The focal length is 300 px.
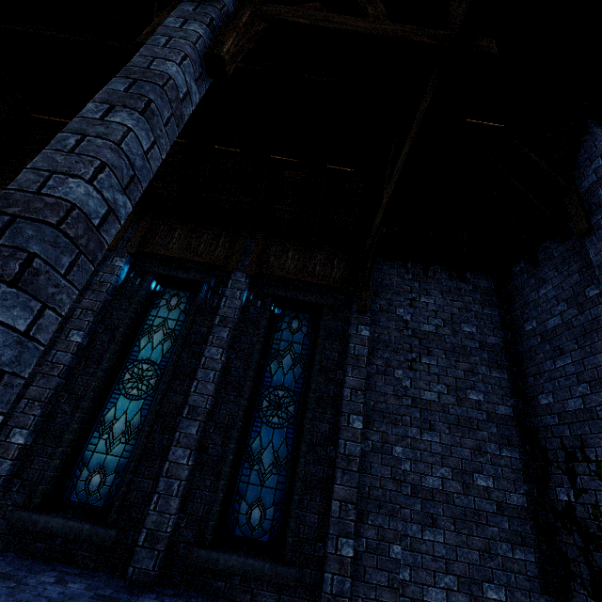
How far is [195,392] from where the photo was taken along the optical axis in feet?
19.4

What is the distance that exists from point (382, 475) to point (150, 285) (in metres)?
6.52

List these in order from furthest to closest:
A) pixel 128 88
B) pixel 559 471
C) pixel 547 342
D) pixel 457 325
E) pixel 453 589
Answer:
pixel 457 325
pixel 547 342
pixel 559 471
pixel 453 589
pixel 128 88

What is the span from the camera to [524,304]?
674cm

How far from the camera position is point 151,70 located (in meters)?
2.67

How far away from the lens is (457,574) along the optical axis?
489cm

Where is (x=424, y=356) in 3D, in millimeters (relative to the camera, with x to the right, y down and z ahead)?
(2727, 1213, 6637)

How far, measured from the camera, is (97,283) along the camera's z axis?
6.91 m

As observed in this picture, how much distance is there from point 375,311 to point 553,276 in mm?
3566

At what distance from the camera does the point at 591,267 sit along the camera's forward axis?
527cm

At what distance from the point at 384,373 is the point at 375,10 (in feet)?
19.6

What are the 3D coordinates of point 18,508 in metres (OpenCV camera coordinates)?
(-4.79, 3.52, 5.10)

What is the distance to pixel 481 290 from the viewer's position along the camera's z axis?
7.56m

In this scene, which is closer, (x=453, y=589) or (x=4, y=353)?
(x=4, y=353)

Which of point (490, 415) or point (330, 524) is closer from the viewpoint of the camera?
point (330, 524)

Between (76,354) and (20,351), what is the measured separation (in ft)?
18.2

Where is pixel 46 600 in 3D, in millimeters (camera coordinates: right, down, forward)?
(-3175, 3738, 3756)

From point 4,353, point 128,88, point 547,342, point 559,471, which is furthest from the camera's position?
point 547,342

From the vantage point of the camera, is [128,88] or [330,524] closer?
[128,88]

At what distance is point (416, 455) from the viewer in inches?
223

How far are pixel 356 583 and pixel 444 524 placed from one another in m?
1.76

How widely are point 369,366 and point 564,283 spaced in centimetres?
404

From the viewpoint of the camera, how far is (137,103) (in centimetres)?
242
